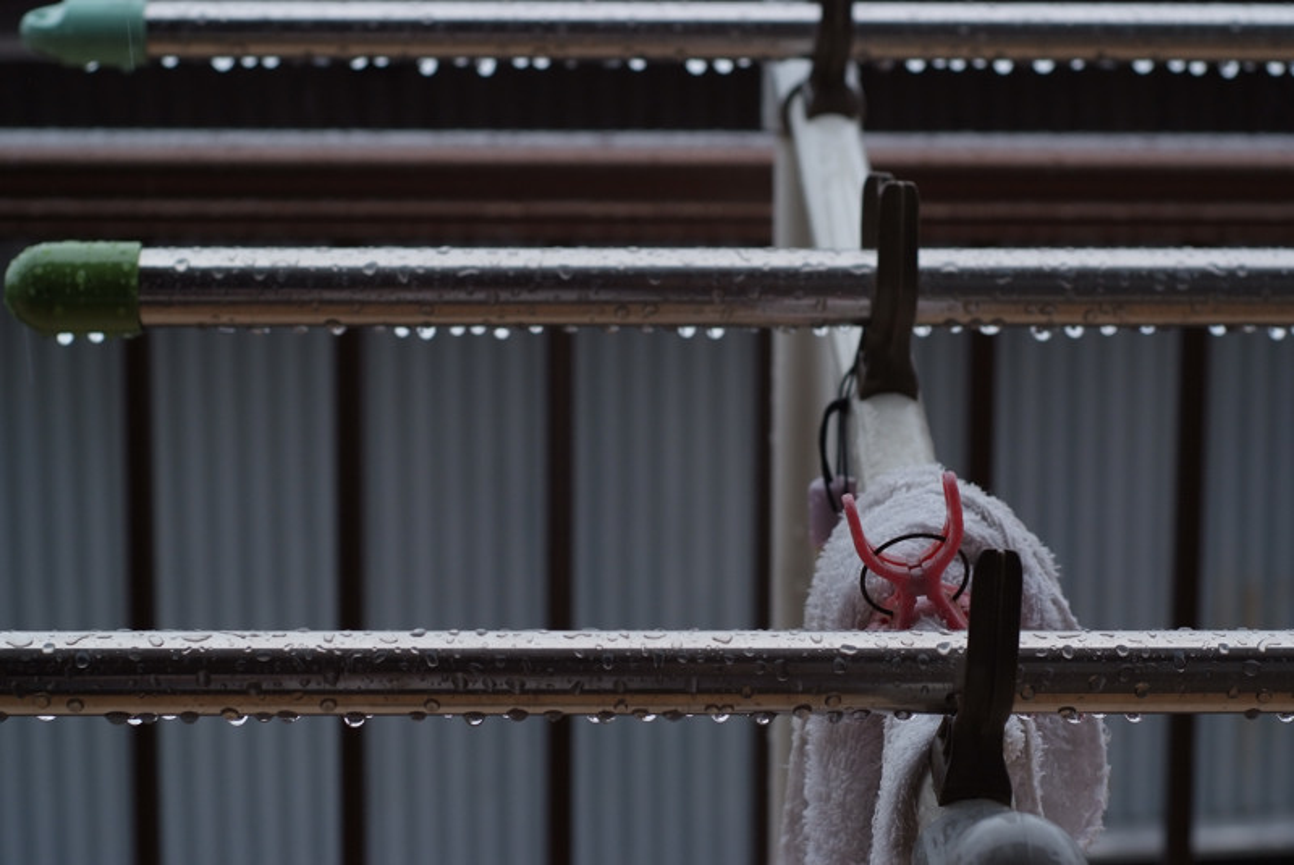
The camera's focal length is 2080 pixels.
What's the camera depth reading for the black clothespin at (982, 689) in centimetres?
Around 72.6 cm.

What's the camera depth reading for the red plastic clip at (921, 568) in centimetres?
Around 79.4 cm.

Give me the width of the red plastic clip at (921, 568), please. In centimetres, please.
Around 3.6 cm.

